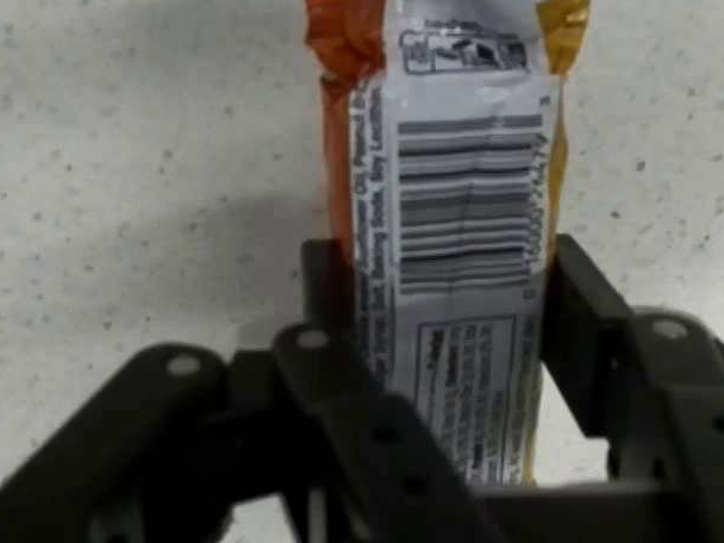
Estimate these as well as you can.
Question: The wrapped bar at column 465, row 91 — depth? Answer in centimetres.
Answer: Approximately 13.7cm.

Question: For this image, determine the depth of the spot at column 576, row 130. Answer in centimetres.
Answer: Approximately 20.5cm.

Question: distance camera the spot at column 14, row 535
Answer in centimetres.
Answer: Approximately 8.7cm.

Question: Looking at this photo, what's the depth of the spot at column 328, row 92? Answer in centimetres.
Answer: Approximately 14.9cm.

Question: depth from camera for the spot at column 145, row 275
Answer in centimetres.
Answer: Approximately 21.6cm.

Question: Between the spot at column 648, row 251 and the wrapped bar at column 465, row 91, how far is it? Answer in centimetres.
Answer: Approximately 10.6cm.

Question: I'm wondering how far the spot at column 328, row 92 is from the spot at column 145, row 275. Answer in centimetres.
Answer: Approximately 8.9cm.

